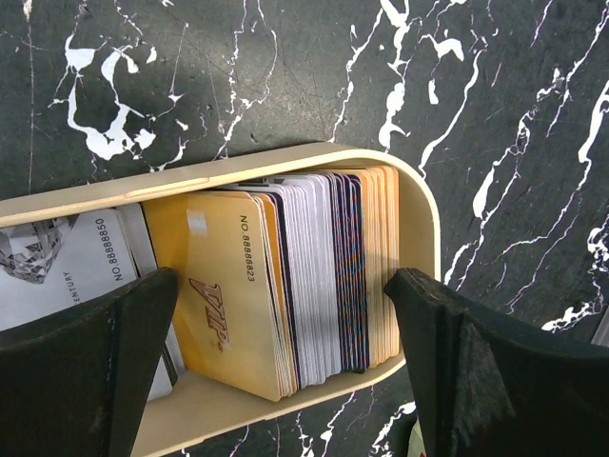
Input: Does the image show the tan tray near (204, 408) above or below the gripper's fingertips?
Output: In the image, the tan tray near (204, 408) is below the gripper's fingertips.
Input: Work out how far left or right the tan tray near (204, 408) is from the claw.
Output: Something like 3.5 cm left.
